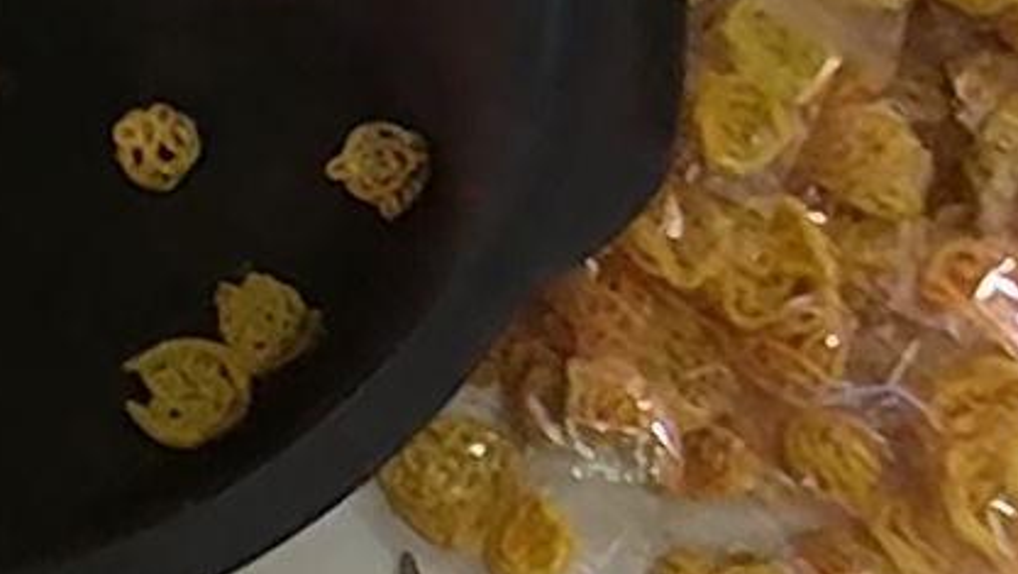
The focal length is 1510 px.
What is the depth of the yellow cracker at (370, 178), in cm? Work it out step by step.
Endpoints: (345, 138), (421, 196)
Physical size ≈ 4.9 cm
Size in the image = √((421 − 345)² + (196 − 138)²) = 96 px
Distance = focal length × physical size ÷ size in the image = 1510 × 4.9 ÷ 96 = 77.1 cm
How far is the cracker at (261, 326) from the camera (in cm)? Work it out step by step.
Endpoints: (223, 281), (296, 359)
Physical size ≈ 5.2 cm
Size in the image = √((296 − 223)² + (359 − 281)²) = 107 px
Distance = focal length × physical size ÷ size in the image = 1510 × 5.2 ÷ 107 = 73.4 cm
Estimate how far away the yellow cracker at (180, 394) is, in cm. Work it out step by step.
Endpoints: (126, 401), (251, 401)
Physical size ≈ 6.0 cm
Size in the image = 251 − 126 = 125 px
Distance = focal length × physical size ÷ size in the image = 1510 × 6.0 ÷ 125 = 72.5 cm
